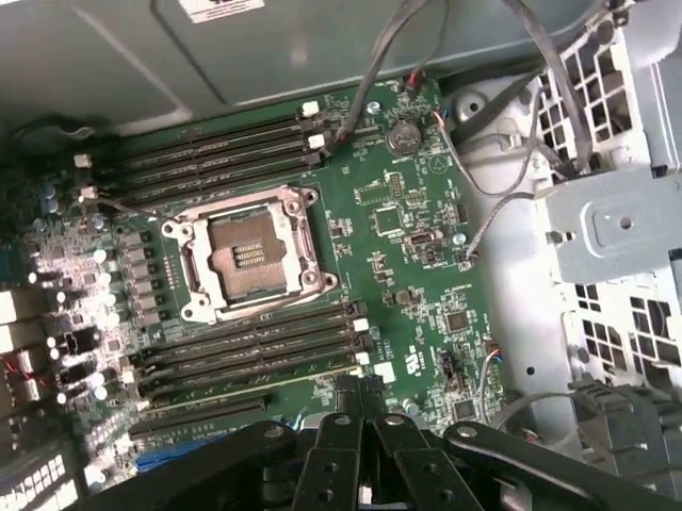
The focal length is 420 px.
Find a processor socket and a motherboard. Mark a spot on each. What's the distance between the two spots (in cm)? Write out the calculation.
Processor socket: at (247, 249), depth ≈ 27.1 cm
Motherboard: at (221, 266), depth ≈ 27.0 cm
Gap in the image plane ≈ 2.0 cm
Depth gap = 27.1 − 27.0 = 0.1 cm
Distance = √(gap in the image plane² + depth gap²) = √(2.0² + 0.1²) = 2.0 cm
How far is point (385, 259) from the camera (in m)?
0.273
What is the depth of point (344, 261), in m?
0.273
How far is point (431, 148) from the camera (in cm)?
27.2
